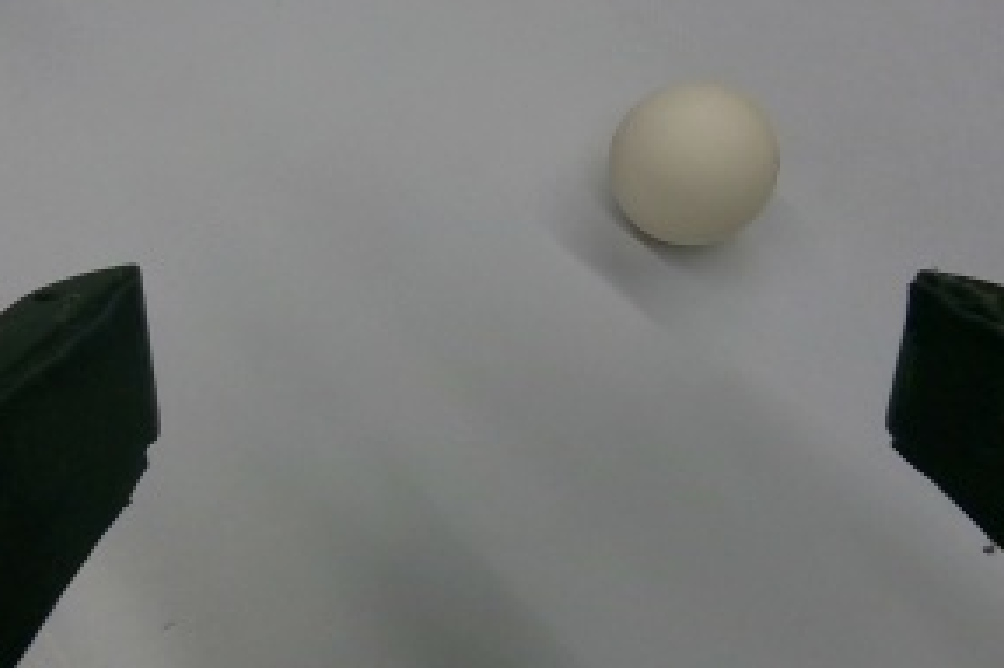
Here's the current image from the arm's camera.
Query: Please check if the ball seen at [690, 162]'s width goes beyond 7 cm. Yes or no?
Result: No
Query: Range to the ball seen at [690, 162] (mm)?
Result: Approximately 172 mm
